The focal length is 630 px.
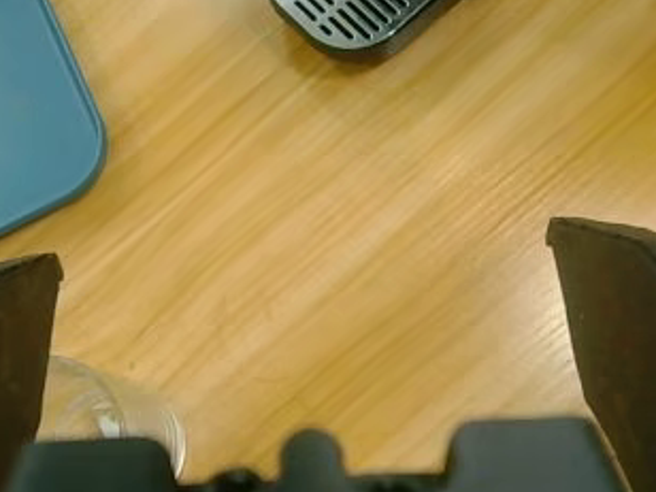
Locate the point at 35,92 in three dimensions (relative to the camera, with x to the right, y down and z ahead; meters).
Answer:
(-0.164, -0.086, 0.358)

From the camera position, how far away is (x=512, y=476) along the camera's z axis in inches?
2.05

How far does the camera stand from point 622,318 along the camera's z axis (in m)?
0.097

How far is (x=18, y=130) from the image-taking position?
0.352 meters

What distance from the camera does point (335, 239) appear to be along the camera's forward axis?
0.321m

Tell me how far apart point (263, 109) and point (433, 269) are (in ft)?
0.411

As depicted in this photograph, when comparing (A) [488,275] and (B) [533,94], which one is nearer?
(A) [488,275]

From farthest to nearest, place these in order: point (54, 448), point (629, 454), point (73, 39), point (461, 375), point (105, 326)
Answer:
1. point (73, 39)
2. point (105, 326)
3. point (461, 375)
4. point (629, 454)
5. point (54, 448)

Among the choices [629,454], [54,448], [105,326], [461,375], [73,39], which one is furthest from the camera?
[73,39]

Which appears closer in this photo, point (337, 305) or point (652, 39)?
point (337, 305)

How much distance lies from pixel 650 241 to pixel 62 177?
31.4 cm

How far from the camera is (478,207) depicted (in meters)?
0.319

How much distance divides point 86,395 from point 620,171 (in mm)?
286

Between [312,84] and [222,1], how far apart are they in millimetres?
74

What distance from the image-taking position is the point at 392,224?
321mm

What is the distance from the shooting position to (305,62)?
0.350 metres

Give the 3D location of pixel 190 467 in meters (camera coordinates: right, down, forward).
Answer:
(-0.066, 0.107, 0.296)

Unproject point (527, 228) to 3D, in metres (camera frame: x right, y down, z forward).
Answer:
(0.097, -0.008, 0.314)

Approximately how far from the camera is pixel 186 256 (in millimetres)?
326

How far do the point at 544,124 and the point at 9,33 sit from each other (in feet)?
0.990

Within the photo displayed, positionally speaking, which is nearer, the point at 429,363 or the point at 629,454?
the point at 629,454

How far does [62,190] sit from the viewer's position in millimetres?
340

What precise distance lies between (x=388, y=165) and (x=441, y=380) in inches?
4.41
